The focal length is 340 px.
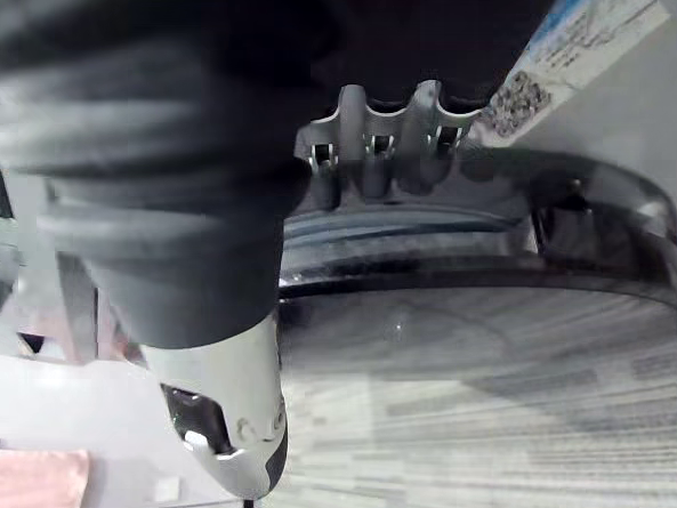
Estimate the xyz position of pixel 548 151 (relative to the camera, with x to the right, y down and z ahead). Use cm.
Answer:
(8.5, -4.2, 14.0)

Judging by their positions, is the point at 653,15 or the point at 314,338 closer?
the point at 653,15

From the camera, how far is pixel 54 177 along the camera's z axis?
5.3 centimetres

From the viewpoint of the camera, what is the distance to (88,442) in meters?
1.22

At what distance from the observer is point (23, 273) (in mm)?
233

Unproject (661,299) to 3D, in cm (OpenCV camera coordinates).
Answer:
(17.2, 2.4, 18.0)

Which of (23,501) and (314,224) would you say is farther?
(23,501)

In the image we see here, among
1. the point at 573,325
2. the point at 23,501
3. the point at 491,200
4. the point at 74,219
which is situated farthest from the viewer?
the point at 23,501

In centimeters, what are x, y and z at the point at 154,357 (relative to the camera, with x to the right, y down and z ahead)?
(-5.0, 2.9, 9.3)

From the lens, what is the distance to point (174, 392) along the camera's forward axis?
4.20 inches

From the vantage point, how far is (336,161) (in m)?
0.12

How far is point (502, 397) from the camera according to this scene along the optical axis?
0.63 meters

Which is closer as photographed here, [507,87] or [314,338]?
[507,87]

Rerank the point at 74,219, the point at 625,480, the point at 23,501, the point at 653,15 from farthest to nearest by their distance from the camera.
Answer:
the point at 23,501, the point at 625,480, the point at 653,15, the point at 74,219

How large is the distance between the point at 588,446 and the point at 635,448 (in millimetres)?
62

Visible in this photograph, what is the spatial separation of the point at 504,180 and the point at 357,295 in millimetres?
80

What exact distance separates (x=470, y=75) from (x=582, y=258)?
12.6cm

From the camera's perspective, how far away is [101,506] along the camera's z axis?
116.0 cm

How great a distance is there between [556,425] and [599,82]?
610 mm

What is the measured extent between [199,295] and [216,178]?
30mm

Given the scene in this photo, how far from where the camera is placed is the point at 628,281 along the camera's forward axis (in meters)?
0.16

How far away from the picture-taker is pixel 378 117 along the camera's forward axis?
10.8 cm
